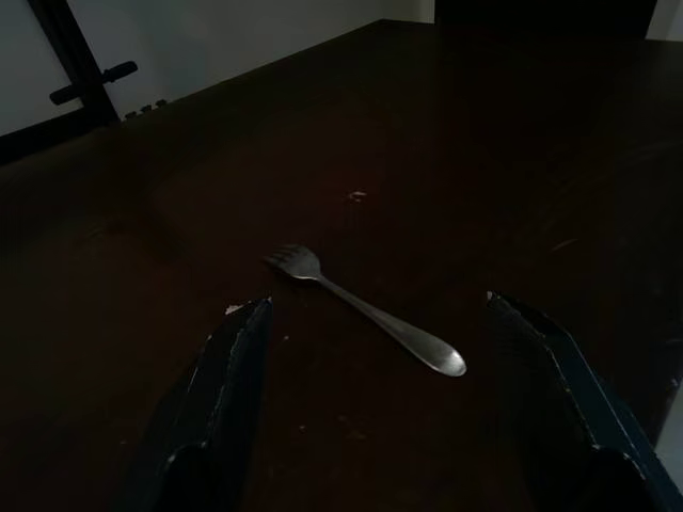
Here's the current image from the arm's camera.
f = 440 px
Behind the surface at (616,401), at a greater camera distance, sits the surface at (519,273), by 21.2 cm.
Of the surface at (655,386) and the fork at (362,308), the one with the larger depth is the fork at (362,308).
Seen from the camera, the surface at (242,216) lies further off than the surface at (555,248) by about 8.1 cm.
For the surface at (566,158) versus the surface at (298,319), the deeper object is the surface at (566,158).
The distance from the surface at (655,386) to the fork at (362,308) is 15.6 cm.
